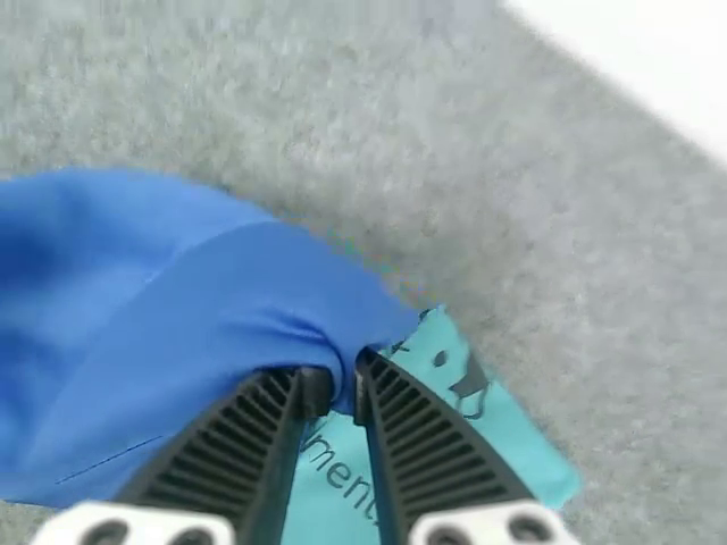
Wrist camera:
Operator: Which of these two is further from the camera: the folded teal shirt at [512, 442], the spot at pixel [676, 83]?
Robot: The spot at pixel [676, 83]
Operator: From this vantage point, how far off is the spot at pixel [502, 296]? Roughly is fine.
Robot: 33 centimetres
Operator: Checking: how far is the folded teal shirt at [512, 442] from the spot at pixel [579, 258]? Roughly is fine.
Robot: 14 centimetres
